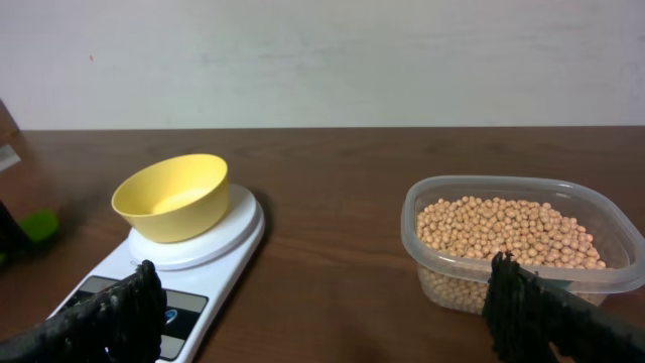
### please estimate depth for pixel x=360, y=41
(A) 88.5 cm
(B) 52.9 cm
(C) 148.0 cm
B

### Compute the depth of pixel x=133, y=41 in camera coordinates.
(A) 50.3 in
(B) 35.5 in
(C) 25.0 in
C

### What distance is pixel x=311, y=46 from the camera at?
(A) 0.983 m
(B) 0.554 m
B

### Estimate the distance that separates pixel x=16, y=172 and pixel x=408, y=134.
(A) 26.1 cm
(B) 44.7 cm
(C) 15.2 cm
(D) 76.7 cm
D

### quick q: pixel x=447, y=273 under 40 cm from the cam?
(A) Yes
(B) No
A

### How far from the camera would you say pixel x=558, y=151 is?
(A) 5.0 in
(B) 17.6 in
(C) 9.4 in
B

